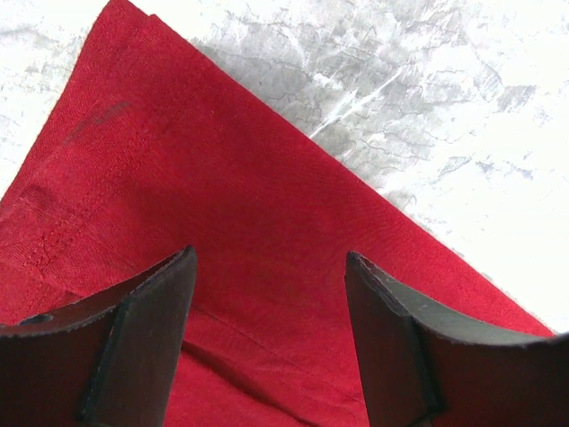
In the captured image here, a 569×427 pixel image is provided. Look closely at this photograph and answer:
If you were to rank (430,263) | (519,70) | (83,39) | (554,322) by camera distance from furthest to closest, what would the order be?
(554,322)
(430,263)
(519,70)
(83,39)

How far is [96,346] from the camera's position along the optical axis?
0.072 m

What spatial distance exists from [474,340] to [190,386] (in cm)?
16.0

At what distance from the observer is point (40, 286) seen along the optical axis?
14.4 centimetres

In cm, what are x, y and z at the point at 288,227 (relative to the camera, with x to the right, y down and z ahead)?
(0.2, 0.7, 16.2)

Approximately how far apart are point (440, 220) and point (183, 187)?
5.19 inches

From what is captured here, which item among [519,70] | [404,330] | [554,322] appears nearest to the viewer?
[404,330]

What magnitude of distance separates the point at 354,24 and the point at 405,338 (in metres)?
0.122

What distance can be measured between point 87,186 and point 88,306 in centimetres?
6.6

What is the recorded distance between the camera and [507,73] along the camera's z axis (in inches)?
6.44

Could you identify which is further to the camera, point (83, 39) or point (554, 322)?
point (554, 322)

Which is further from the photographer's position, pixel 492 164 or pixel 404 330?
pixel 492 164

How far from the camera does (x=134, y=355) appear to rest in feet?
0.294

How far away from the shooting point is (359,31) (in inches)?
5.60

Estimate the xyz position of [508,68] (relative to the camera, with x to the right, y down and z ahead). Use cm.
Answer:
(10.4, -6.7, 16.3)

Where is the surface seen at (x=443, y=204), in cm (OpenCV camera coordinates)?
(8.3, -0.5, 18.2)

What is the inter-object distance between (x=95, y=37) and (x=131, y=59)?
0.043ft

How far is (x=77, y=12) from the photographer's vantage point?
120mm

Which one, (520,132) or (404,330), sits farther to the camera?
(520,132)

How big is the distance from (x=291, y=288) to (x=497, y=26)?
15.1cm

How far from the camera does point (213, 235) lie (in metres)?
0.154

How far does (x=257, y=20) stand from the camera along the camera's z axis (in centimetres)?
13.3

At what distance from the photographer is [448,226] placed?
188 mm
